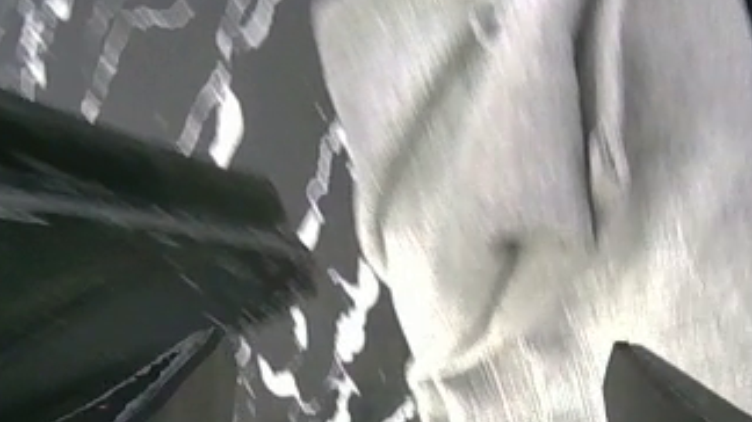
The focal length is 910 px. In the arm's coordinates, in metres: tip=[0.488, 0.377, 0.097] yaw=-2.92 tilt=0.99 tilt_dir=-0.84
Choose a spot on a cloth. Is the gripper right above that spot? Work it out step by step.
Cloth: at (553, 103)
Where the gripper would land: (560, 322)
Error right in the picture ~ 0.008 m
Error up in the picture ~ 0.044 m
Picture right, in the arm's axes = (cos(yaw), sin(yaw)) = (cos(-2.92), sin(-2.92)) = (-0.976, -0.220)
Picture up, in the arm's axes = (-sin(yaw), cos(yaw)) = (0.220, -0.976)
Move = error right * picture right + error up * picture up = 0.008 * (-0.976, -0.220) + 0.044 * (0.220, -0.976) = (0.002, -0.045) m
New position = tip + move = (0.488, 0.377) + (0.002, -0.045) = (0.490, 0.332) m
Distance to move = sqrt(0.002**2 + (-0.045)**2) = 0.045 m
Lined up (within 0.02 m)? 0.045 >= 0.02, so no
